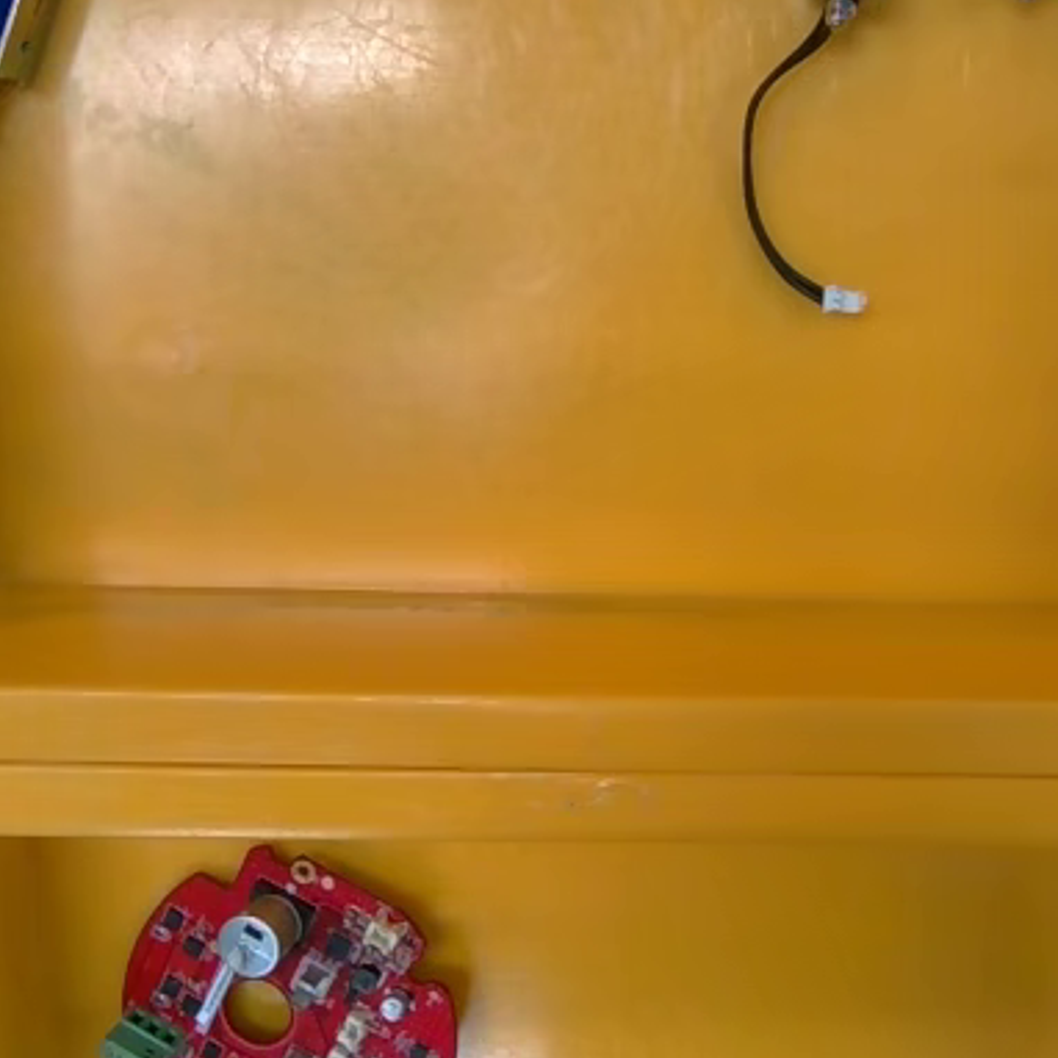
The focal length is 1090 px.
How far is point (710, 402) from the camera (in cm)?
25.3
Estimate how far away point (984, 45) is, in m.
0.23
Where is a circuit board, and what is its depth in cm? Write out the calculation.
Pixel: (361, 1037)
Endpoints: (128, 963), (456, 1055)
Size in the image = √((456 - 128)² + (1055 - 963)²) = 341 px
Real size ≈ 9.1 cm
Depth = focal length · real size / size in the image = 1090 · 9.1 / 341 = 29.1 cm
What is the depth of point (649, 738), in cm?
20.7
